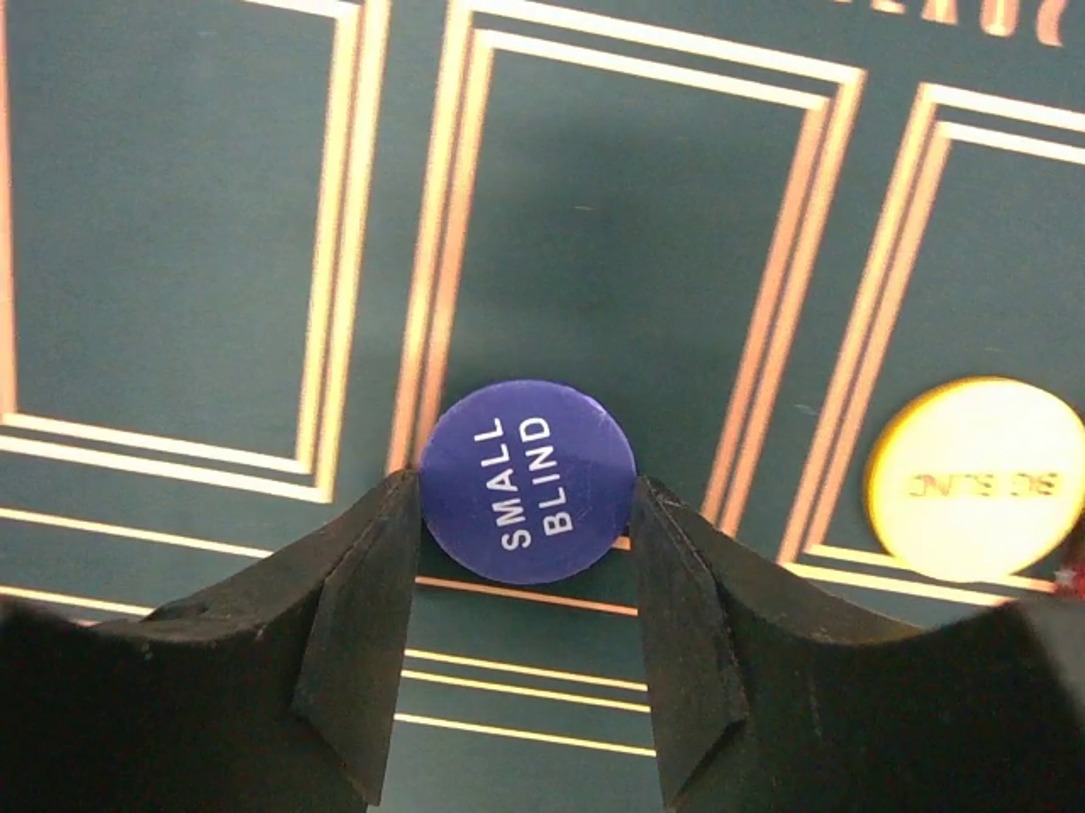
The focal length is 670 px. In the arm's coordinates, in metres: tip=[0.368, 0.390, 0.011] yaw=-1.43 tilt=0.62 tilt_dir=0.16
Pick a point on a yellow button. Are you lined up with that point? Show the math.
Yellow button: at (977, 470)
Where the gripper would land if lowered vertically: (525, 488)
Gap right in the picture ≈ 0.100 m
Gap up in the picture ≈ 0.006 m
Picture right, in the arm's axes = (cos(yaw), sin(yaw)) = (cos(-1.43), sin(-1.43)) = (0.140, -0.990)
Picture up, in the arm's axes = (-sin(yaw), cos(yaw)) = (0.990, 0.140)
Move = gap right × picture right + gap up × picture up = 0.100 × (0.140, -0.990) + 0.006 × (0.990, 0.140) = (0.020, -0.098) m
Goal = tip + move = (0.368, 0.390) + (0.020, -0.098) = (0.388, 0.292) m
Length of the move = √(0.020² + (-0.098)²) = 0.100 m
Lined up (within 0.02 m)? 0.100 ≥ 0.02, so no
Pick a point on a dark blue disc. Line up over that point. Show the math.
Dark blue disc: at (529, 470)
Where the gripper would land if lowered vertically: (525, 488)
Gap right in the picture ≈ 0.001 m
Gap up in the picture ≈ 0.007 m
Picture right, in the arm's axes = (cos(yaw), sin(yaw)) = (cos(-1.43), sin(-1.43)) = (0.140, -0.990)
Picture up, in the arm's axes = (-sin(yaw), cos(yaw)) = (0.990, 0.140)
Move = gap right × picture right + gap up × picture up = 0.001 × (0.140, -0.990) + 0.007 × (0.990, 0.140) = (0.007, 0.000) m
Goal = tip + move = (0.368, 0.390) + (0.007, 0.000) = (0.375, 0.390) m
Length of the move = √(0.007² + 0.000²) = 0.007 m
Lined up before moving (within 0.02 m)? 0.007 < 0.02, so yes
